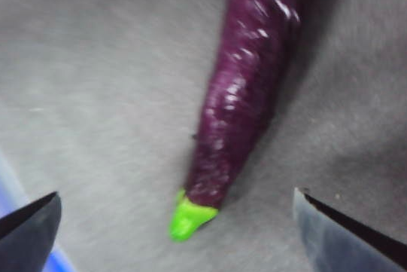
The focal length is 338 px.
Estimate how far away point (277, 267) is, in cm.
18.4
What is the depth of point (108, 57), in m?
0.20
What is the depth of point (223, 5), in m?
0.19
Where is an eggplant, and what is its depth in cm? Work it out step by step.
Position in the image: (252, 69)
Edges: (207, 88), (273, 104)
Span in pixels = √((273 - 207)² + (104 - 88)²) = 68 px
True span ≈ 3.3 cm
Depth = focal length × true span / span in pixels = 338 × 3.3 / 68 = 16.4 cm
